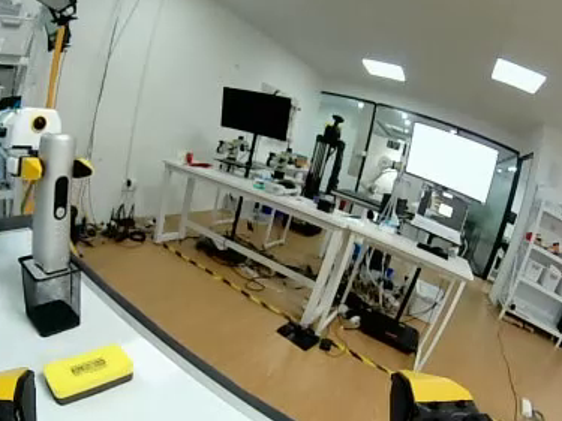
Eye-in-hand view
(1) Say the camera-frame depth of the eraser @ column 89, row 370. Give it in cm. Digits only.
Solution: 27.6
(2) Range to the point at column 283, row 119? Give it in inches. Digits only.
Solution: 95.6
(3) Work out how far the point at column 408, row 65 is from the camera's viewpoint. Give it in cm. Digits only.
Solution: 386.6
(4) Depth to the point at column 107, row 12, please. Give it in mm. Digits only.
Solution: 2020
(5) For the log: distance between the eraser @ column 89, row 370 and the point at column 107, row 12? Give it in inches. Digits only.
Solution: 112.2
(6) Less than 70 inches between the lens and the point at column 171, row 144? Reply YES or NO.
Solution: NO.
